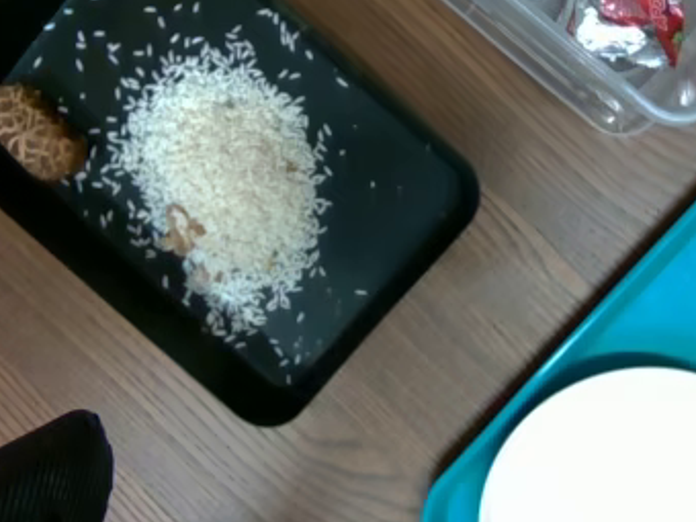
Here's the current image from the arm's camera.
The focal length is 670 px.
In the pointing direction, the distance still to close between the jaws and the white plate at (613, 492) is 20.7 cm.
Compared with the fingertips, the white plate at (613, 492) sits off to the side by 10.7 cm right.
